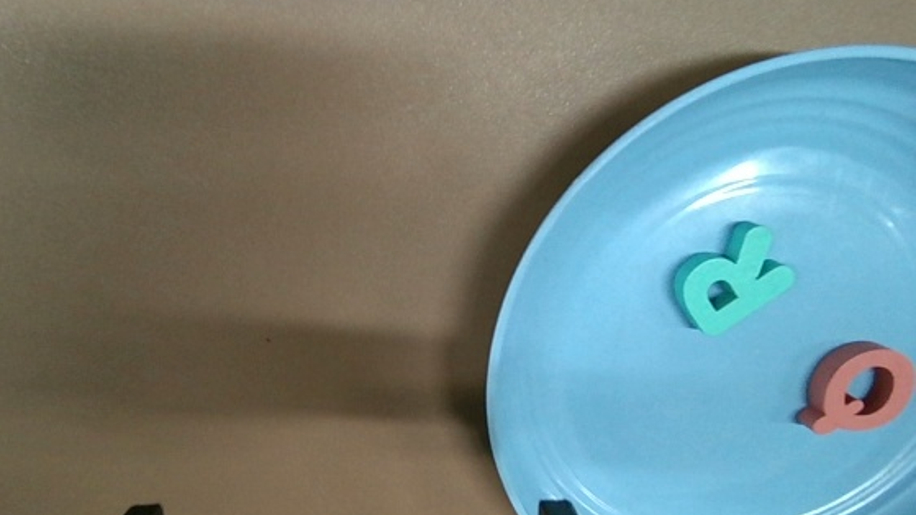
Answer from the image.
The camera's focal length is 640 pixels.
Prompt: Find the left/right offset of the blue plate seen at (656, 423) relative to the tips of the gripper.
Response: right by 10.4 cm

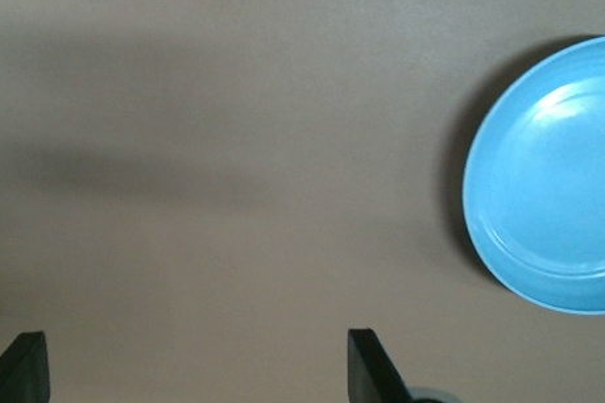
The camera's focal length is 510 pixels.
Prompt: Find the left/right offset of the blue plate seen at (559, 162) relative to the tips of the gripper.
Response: right by 24.6 cm

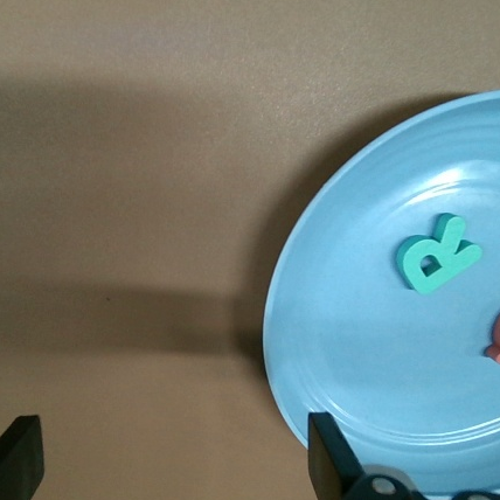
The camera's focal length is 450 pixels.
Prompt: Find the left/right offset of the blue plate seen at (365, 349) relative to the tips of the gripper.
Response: right by 9.0 cm

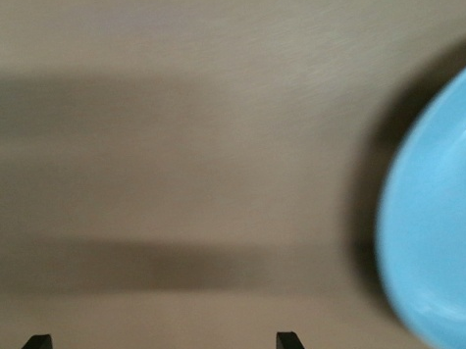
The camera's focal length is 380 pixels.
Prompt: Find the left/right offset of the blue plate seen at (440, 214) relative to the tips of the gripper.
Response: right by 15.4 cm

